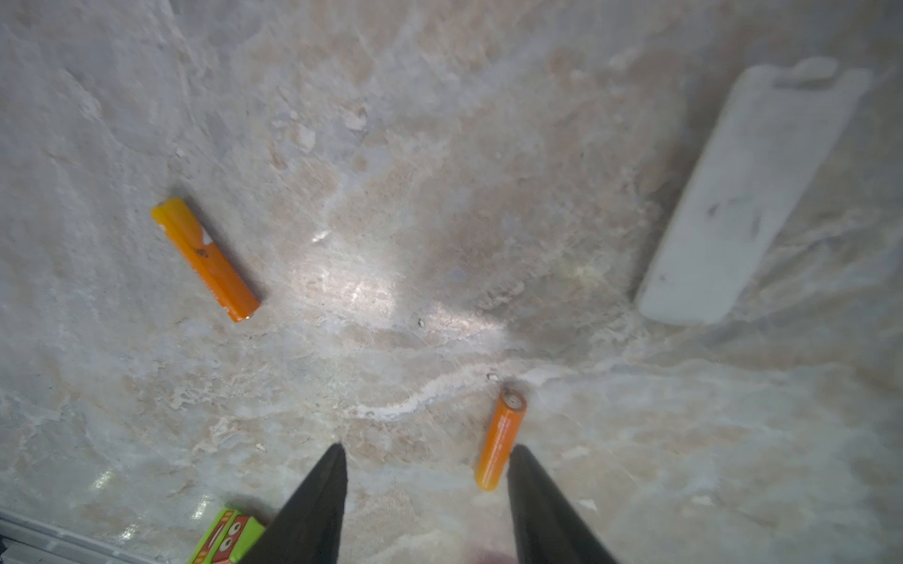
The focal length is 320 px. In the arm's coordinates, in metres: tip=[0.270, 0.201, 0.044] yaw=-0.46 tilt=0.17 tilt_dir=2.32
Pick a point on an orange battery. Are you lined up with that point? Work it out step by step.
Orange battery: pixel (170, 214)
Going straight down, the gripper lands at: (437, 385)
Gap right in the picture ≈ -0.086 m
Gap up in the picture ≈ 0.062 m
Picture right, in the arm's axes = (cos(yaw), sin(yaw)) = (cos(-0.46), sin(-0.46)) = (0.896, -0.444)
Picture up, in the arm's axes = (-sin(yaw), cos(yaw)) = (0.444, 0.896)
Move = gap right × picture right + gap up × picture up = -0.086 × (0.896, -0.444) + 0.062 × (0.444, 0.896) = (-0.050, 0.094) m
Target = tip + move = (0.270, 0.201) + (-0.050, 0.094) = (0.220, 0.295) m
Distance to move = √((-0.050)² + 0.094²) = 0.106 m
Lined up (within 0.02 m)? 0.106 ≥ 0.02, so no
